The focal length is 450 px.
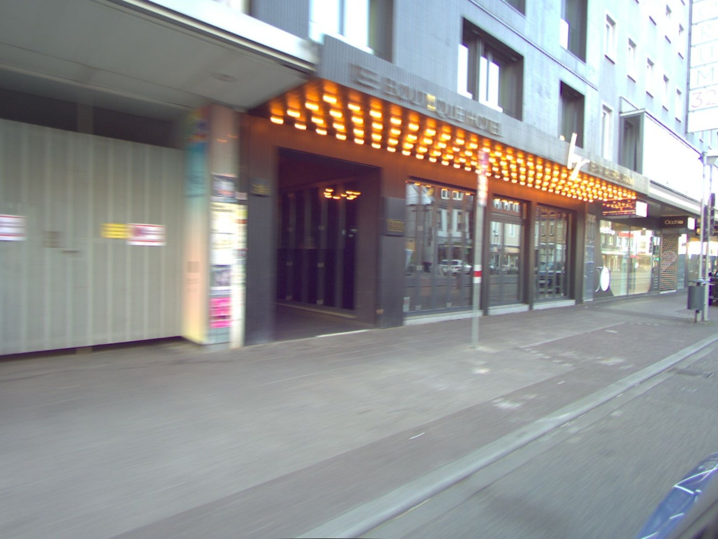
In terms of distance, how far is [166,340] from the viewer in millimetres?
6942

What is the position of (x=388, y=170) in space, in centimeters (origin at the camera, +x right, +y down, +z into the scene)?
(57, -186, 871)

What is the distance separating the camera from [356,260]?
9251 mm

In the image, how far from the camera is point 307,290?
10624 mm

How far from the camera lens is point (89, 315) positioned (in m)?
5.85

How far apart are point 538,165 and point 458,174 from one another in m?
1.80

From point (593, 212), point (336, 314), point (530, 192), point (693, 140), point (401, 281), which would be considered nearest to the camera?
point (401, 281)

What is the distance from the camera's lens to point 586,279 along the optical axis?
15.6 m

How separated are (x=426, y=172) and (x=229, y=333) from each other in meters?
5.40

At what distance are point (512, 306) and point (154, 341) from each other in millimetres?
9021

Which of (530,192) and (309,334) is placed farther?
(530,192)

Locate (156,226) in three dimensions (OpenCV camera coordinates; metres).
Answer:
(-3.03, -0.62, 6.46)

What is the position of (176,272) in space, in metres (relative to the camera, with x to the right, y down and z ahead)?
(-2.82, 0.05, 6.68)

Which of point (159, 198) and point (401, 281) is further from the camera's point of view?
point (401, 281)

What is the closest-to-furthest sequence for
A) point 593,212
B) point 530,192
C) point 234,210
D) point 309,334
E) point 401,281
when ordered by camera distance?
point 234,210, point 309,334, point 401,281, point 530,192, point 593,212

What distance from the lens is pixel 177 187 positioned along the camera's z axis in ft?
21.8

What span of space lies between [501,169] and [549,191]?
3.26 meters

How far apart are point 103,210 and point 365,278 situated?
4870 millimetres

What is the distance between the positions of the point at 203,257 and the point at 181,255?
21.1 inches

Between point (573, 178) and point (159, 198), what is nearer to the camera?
point (159, 198)

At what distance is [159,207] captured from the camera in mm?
6464

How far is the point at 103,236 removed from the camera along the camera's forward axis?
5.90 meters

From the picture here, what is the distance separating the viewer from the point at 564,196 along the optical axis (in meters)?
14.1
